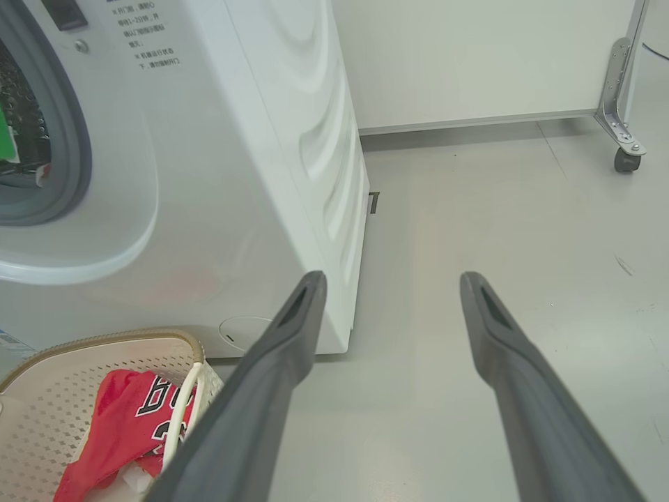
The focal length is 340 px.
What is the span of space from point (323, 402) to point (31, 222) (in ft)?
1.24

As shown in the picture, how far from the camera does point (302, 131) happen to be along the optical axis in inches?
15.27

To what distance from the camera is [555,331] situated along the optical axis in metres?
0.44

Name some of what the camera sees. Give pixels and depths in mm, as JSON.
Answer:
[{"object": "big white front-loading washing machine", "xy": [246, 139], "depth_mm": 263}]

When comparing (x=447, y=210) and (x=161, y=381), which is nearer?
(x=161, y=381)

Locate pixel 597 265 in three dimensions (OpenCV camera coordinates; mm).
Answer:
(418, 20, 501)

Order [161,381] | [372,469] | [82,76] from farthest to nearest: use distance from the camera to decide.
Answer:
1. [161,381]
2. [372,469]
3. [82,76]

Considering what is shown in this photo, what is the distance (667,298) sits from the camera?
42.9 cm

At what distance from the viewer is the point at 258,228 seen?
1.038 feet

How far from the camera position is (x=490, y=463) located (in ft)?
1.15

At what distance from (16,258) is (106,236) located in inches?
5.33

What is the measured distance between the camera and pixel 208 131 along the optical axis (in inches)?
10.18

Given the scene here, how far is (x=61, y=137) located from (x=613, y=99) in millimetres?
928

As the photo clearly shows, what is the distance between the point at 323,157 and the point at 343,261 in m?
0.14

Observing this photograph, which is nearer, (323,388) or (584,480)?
(584,480)

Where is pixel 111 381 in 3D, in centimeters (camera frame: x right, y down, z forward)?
(-27.6, 16.2, 43.8)

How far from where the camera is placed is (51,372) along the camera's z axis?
455 millimetres

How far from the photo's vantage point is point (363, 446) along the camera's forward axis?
40.2cm
